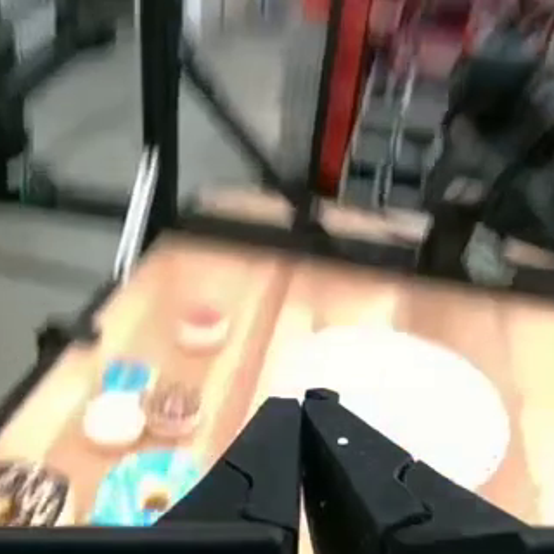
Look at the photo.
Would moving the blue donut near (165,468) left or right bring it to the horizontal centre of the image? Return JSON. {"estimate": "right"}
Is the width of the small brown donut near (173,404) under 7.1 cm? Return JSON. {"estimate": true}
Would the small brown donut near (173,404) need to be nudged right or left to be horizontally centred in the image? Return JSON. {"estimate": "right"}
